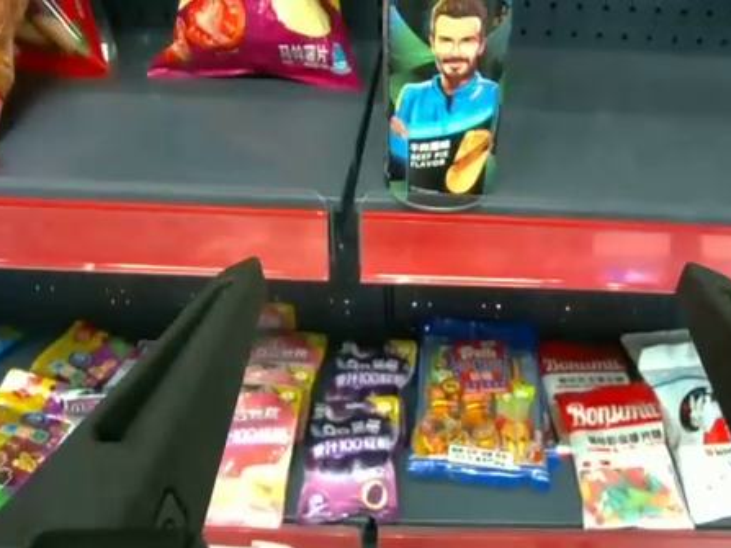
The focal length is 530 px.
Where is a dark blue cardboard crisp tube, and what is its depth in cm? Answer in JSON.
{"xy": [447, 35], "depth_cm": 24.0}
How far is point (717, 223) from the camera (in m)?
0.302
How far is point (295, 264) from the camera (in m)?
0.312
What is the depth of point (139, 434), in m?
0.082
